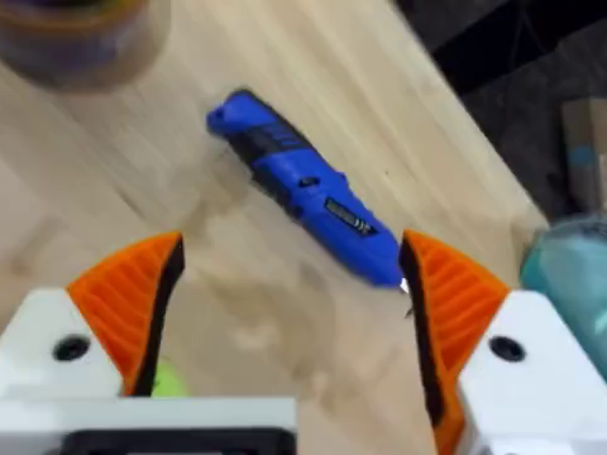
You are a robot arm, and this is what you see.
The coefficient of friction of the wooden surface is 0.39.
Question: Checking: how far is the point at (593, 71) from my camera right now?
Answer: The camera is separated from the point at (593, 71) by 194.6 centimetres.

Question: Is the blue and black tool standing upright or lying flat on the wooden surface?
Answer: The blue and black tool is lying flat on the wooden surface.

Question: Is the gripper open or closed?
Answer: The gripper is open.

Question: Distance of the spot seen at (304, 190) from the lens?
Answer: The depth at the spot seen at (304, 190) is 35.5 centimetres.

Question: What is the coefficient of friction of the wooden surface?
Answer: 0.39

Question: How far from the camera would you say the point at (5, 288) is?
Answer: The point at (5, 288) sits 30.4 centimetres from the camera.

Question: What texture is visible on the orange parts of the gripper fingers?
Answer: Parallel ridges

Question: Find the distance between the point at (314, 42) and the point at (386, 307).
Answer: The point at (314, 42) and the point at (386, 307) sit about 24.4 centimetres from each other.

